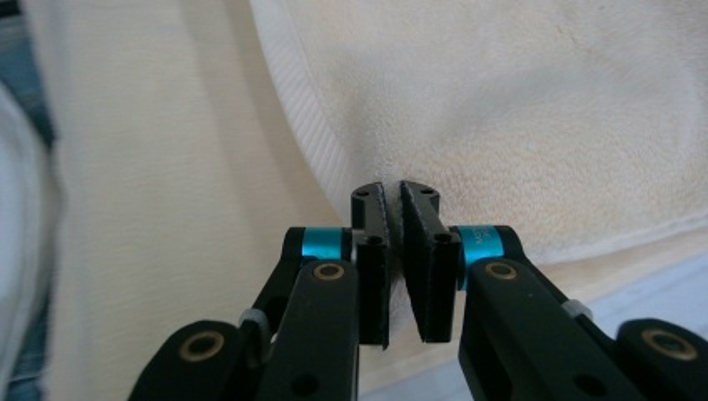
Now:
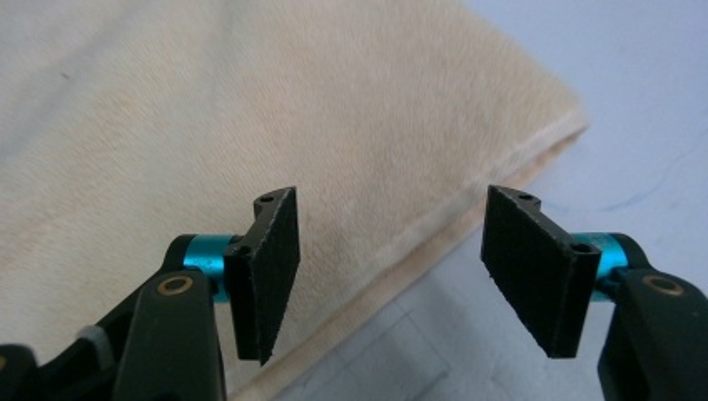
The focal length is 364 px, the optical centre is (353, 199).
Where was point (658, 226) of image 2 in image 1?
out of view
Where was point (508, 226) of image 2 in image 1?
on the gripper
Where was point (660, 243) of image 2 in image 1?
out of view
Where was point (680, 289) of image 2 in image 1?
on the gripper
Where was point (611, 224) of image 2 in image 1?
out of view
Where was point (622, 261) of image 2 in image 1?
on the gripper
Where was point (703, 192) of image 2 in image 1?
out of view
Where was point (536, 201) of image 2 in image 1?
on the gripper
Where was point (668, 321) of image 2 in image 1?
on the gripper
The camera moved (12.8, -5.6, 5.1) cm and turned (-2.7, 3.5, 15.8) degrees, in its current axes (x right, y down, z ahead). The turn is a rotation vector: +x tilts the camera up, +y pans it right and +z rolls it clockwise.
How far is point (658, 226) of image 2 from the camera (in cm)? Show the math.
In image 1: out of view, so can't triangulate
Depth by eye ≈ 12.8 cm
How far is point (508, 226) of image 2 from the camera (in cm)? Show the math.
In image 1: it moves with the camera, so can't triangulate
Depth by eye ≈ 8.8 cm
